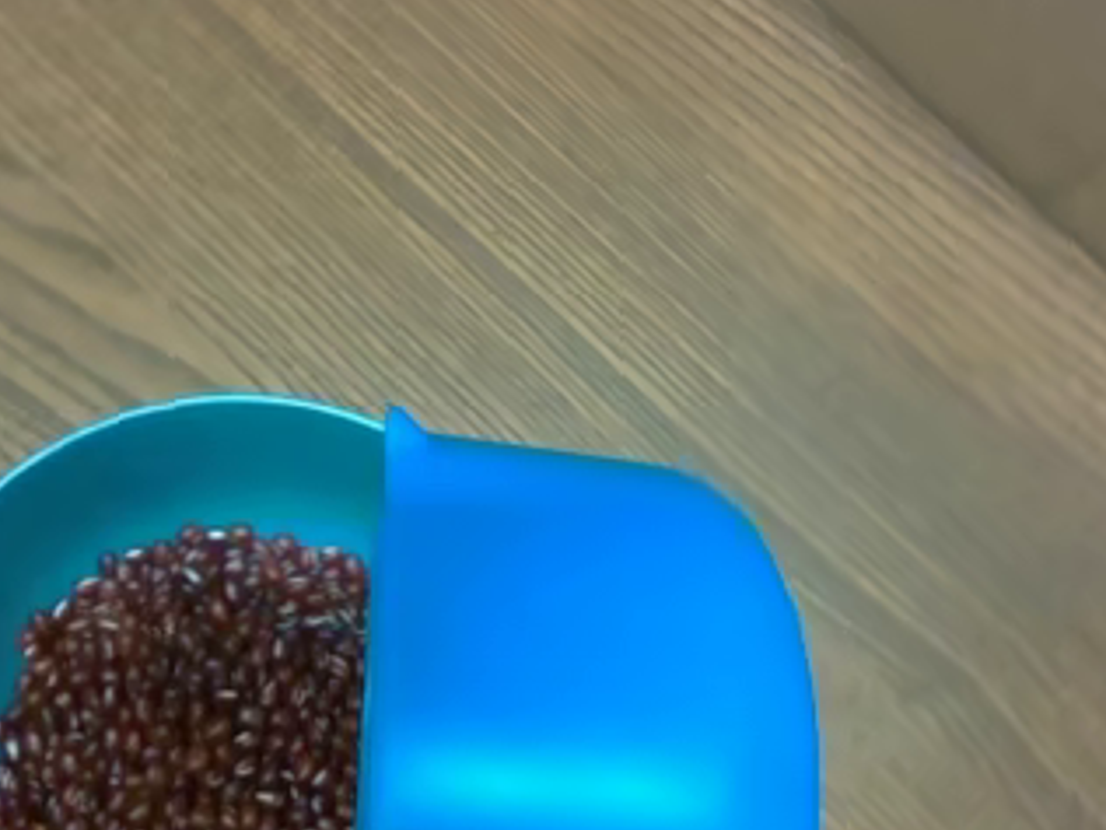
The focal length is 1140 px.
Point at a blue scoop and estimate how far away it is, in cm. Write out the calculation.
Pixel: (589, 768)
Edges: (364, 763), (815, 789)
Size in the image = sqrt((815 - 364)^2 + (789 - 763)^2) = 452 px
Real size: about 4.0 cm
Depth = focal length * real size / size in the image = 1140 * 4.0 / 452 = 10.1 cm
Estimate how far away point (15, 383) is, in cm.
36.5
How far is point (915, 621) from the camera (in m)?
0.38
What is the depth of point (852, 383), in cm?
39.5
